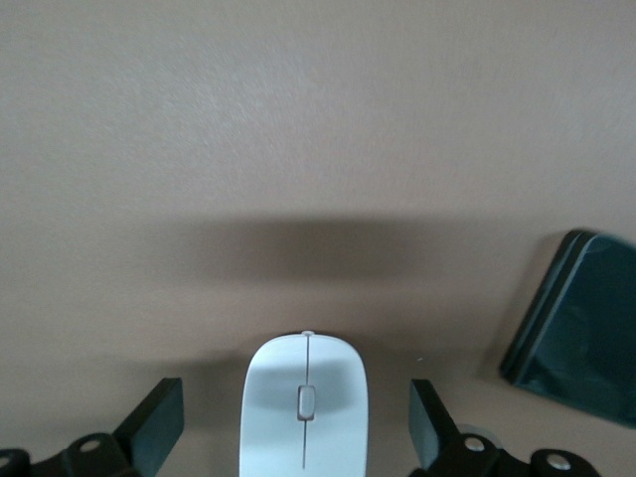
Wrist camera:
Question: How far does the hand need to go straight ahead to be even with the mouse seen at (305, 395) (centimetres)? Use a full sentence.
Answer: Along the tool axis, the mouse seen at (305, 395) sits beyond the tool tip by 0.5 centimetres.

